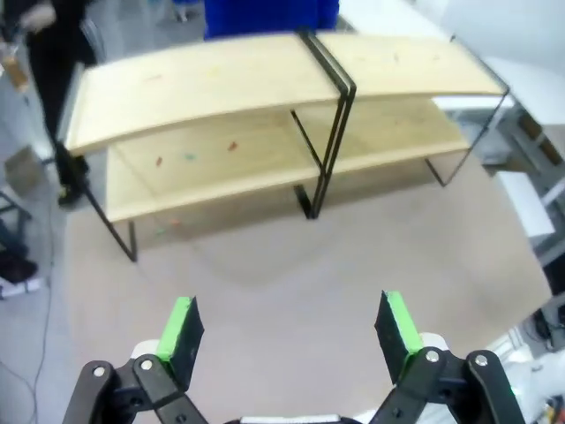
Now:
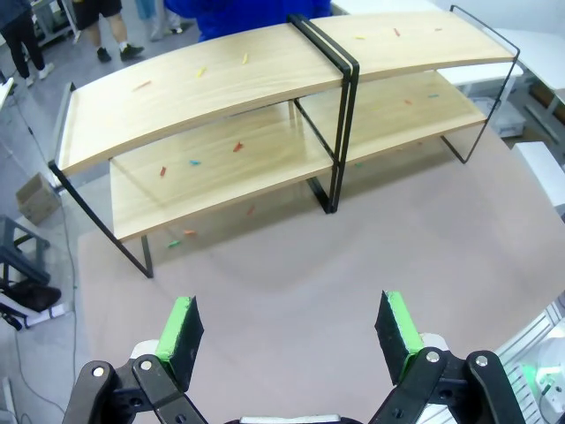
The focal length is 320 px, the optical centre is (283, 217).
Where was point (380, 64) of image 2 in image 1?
[376, 87]
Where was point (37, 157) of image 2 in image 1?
[28, 128]
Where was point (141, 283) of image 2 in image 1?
[125, 266]
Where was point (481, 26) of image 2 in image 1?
[477, 61]
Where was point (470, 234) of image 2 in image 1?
[441, 253]
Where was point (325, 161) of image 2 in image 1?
[313, 170]
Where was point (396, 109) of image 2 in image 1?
[386, 129]
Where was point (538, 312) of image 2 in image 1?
[501, 333]
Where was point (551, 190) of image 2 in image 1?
[527, 220]
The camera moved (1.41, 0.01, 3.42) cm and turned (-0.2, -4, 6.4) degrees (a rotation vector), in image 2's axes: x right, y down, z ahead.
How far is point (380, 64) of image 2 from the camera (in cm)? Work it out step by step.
Same point in image 1: (376, 87)
Lens distortion: too large to triangulate
Estimated depth ~ 41.2 cm
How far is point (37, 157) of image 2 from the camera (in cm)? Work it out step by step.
Same point in image 1: (28, 128)
Lens distortion: too large to triangulate
Estimated depth ~ 178.7 cm
